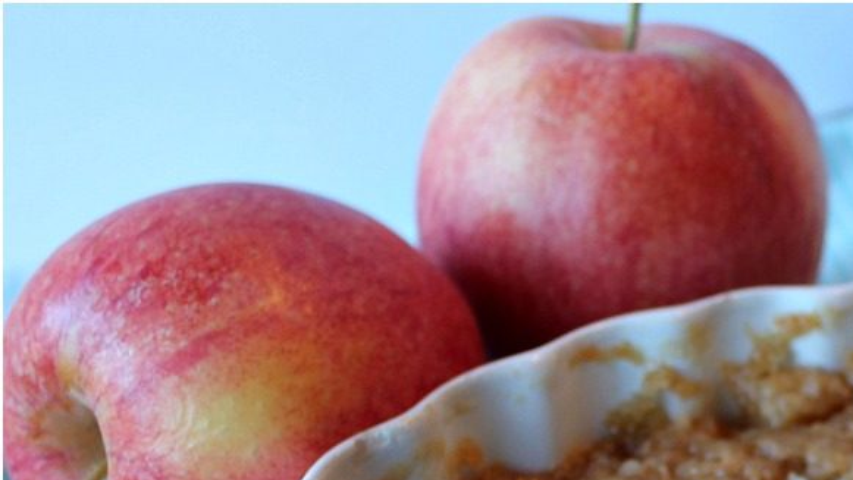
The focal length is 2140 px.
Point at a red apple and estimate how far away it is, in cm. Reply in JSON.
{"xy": [615, 175], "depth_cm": 38.4}
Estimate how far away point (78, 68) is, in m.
0.486
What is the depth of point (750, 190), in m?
0.390
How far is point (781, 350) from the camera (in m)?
0.369
